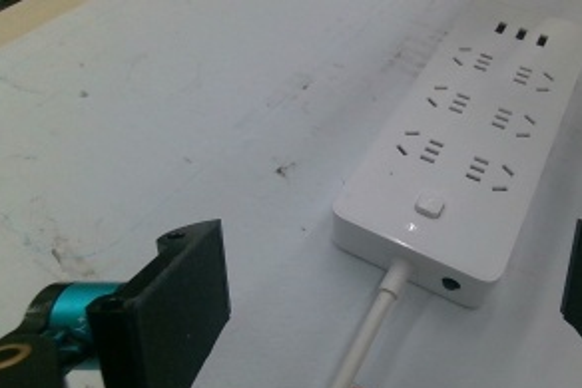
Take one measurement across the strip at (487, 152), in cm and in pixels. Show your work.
Real size ≈ 8.3 cm
Opposite edges: (401, 111), (539, 177)
Apparent size = √((539 − 401)² + (177 − 111)²) = 153 px
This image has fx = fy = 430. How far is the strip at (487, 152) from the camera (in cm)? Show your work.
Distance from the camera = focal length × real size ÷ apparent size = 430 × 8.3 ÷ 153 = 23.3 cm
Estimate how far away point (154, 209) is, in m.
0.243
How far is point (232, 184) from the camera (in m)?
0.253
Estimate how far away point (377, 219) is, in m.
0.205
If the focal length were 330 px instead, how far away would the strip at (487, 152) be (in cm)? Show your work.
Distance from the camera = focal length × real size ÷ apparent size = 330 × 8.3 ÷ 153 = 17.9 cm
